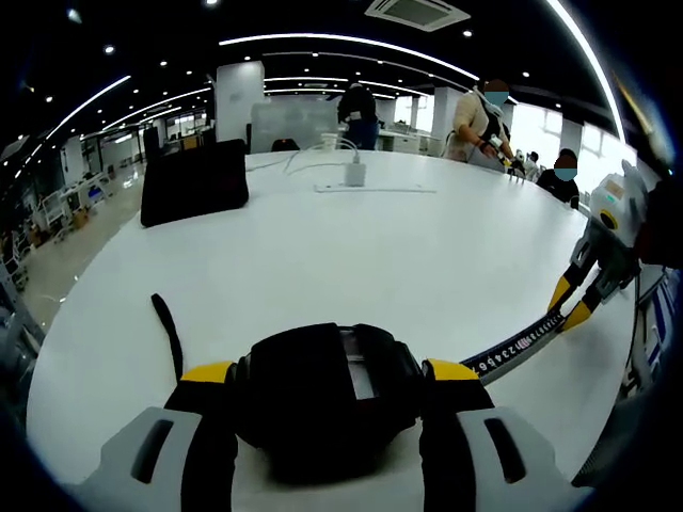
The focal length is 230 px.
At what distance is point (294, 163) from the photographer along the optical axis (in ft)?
2.29

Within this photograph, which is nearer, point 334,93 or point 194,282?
point 194,282

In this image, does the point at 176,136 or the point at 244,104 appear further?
the point at 176,136

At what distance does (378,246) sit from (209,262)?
8.52 inches

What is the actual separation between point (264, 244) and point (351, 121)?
2.60 metres

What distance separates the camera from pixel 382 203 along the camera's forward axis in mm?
422

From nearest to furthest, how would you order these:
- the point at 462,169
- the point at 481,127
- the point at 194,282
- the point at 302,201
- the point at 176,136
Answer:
1. the point at 194,282
2. the point at 302,201
3. the point at 462,169
4. the point at 481,127
5. the point at 176,136

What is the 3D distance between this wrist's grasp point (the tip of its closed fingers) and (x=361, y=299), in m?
0.10

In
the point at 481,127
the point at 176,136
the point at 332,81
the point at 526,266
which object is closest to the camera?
the point at 526,266

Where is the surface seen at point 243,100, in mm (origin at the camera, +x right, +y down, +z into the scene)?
(-1812, -3128, 3357)

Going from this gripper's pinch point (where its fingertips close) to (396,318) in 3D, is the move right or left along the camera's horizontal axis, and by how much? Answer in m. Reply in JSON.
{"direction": "right", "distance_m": 0.051}

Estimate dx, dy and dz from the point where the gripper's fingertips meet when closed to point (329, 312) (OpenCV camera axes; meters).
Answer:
(-0.010, -0.012, 0.085)

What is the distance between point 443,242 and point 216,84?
486.7 centimetres

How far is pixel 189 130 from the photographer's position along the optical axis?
12.511 ft

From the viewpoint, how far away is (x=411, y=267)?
259 mm

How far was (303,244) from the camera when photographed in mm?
290

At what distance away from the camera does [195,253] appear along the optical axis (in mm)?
264

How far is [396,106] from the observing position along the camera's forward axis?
5225 mm

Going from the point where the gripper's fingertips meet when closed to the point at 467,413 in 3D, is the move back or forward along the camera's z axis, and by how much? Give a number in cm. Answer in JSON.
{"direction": "back", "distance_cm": 6.0}

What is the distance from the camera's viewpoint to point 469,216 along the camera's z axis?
41.0cm

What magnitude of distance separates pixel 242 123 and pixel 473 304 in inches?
189.22

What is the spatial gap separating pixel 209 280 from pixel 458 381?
24.4 centimetres

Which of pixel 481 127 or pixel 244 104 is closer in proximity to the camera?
pixel 481 127

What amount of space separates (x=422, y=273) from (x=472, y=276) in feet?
0.23

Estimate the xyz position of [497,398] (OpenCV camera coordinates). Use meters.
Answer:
(0.129, 0.111, 0.121)

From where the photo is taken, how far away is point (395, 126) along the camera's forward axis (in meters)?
4.67

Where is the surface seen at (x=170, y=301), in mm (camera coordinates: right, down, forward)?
(-177, 44, 191)
